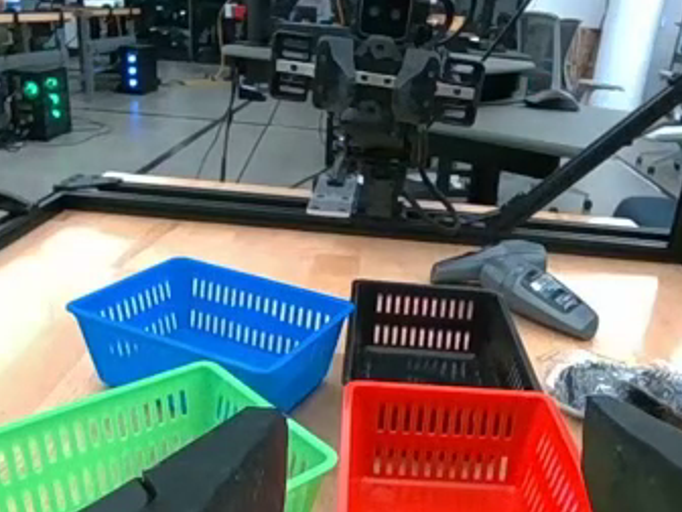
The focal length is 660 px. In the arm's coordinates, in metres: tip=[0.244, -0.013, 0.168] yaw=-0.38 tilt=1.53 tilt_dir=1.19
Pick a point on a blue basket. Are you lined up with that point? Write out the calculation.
Blue basket: pixel (187, 313)
Where the gripper would land, going straight down: below the image
Offset right in the image ≈ -0.141 m
Offset up in the image ≈ 0.373 m
Image right, in the arm's axes = (cos(yaw), sin(yaw)) = (cos(-0.38), sin(-0.38)) = (0.929, -0.371)
Image up, in the arm's axes = (-sin(yaw), cos(yaw)) = (0.371, 0.929)
Move = offset right × image right + offset up × image up = -0.141 × (0.929, -0.371) + 0.373 × (0.371, 0.929) = (0.007, 0.399) m
New position = tip + move = (0.244, -0.013) + (0.007, 0.399) = (0.251, 0.386) m
Length of the move = √(0.007² + 0.399²) = 0.399 m
Lined up (within 0.02 m)? 0.399 ≥ 0.02, so no
